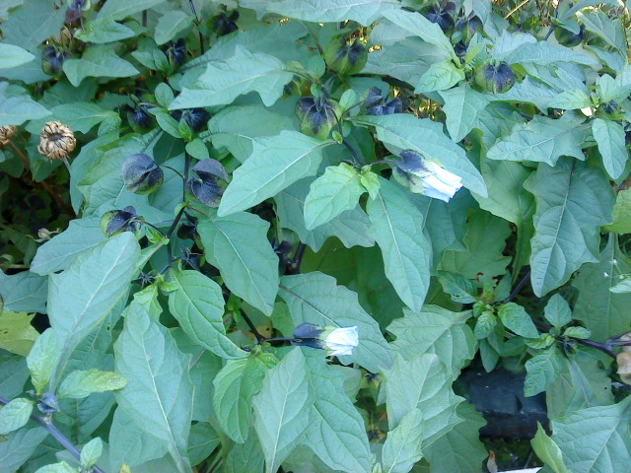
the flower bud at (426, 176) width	19 millimetres
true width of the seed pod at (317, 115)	25 millimetres
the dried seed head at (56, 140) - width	24 millimetres
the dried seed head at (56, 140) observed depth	581 millimetres
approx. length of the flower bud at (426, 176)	39 millimetres
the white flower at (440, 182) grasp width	23 millimetres
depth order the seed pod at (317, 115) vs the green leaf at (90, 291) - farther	the seed pod
